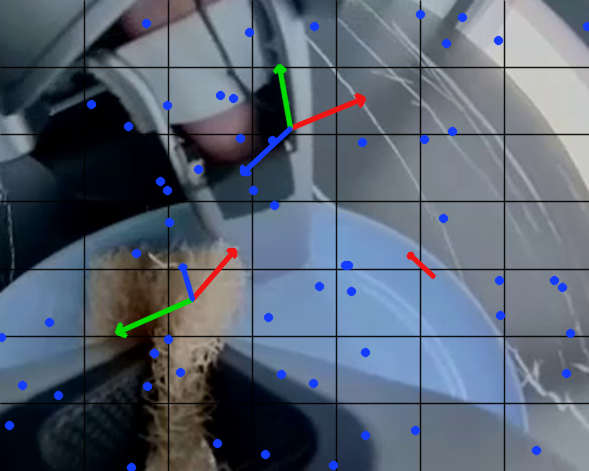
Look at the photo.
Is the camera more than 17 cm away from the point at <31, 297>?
Nope.

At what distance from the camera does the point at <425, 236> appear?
20.2 cm.

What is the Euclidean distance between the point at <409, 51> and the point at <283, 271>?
31.6 cm.

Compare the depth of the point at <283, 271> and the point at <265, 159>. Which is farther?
The point at <283, 271>.

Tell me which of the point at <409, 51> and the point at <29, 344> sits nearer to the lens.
The point at <29, 344>.

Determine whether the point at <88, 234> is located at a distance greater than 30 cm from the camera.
Nope.

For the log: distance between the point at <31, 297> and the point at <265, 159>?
8.5 cm.

